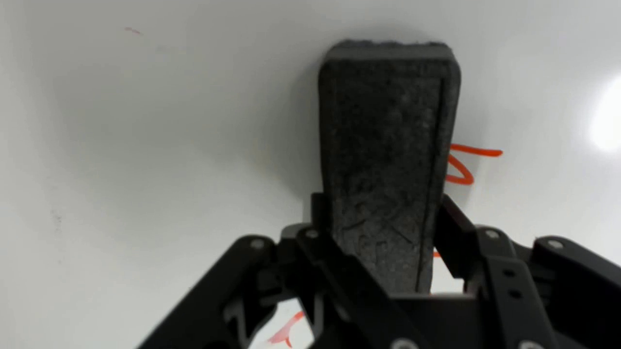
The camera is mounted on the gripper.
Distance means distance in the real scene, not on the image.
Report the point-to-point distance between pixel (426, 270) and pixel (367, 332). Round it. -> Approx. 9 centimetres
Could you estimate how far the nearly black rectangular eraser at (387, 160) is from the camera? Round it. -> Approx. 14 centimetres
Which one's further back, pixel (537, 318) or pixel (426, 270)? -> Pixel (426, 270)
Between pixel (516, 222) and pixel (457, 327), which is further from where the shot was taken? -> Pixel (516, 222)
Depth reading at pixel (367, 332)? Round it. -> Approx. 7 centimetres
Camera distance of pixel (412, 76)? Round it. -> Approx. 12 centimetres
